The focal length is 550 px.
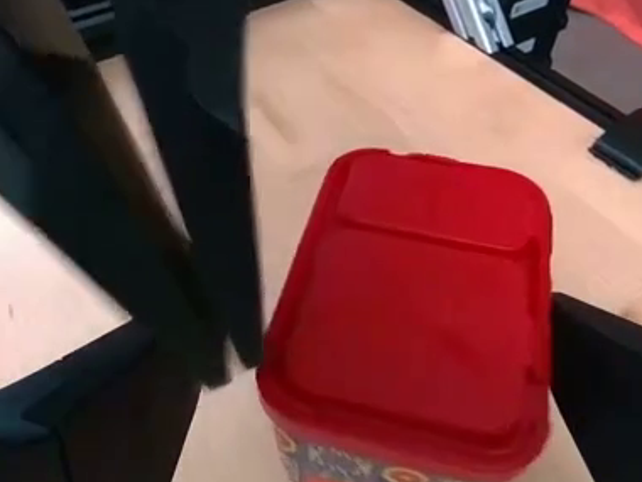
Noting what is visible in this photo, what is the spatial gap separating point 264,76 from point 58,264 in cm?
13.6

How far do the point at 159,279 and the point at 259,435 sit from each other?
4.12 inches

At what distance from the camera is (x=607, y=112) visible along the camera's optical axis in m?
0.26

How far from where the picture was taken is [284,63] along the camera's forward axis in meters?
0.28

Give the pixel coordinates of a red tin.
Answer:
[411, 325]

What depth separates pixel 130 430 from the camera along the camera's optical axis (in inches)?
2.91

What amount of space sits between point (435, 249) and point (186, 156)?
0.173ft

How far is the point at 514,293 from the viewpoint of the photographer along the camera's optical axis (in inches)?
3.77

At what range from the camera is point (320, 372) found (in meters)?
0.09

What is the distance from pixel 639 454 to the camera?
0.08 meters

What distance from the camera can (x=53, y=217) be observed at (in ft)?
0.21

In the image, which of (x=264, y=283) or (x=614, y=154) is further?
(x=614, y=154)

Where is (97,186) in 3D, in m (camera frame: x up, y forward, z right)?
(0.006, 0.063, -0.026)

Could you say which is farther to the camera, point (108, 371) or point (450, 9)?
point (450, 9)

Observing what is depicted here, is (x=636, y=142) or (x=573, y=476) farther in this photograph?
(x=636, y=142)

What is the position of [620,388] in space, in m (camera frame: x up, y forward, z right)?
(-0.022, 0.082, 0.045)

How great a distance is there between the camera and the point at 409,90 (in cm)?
26.9

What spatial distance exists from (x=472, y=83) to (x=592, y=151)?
0.07m
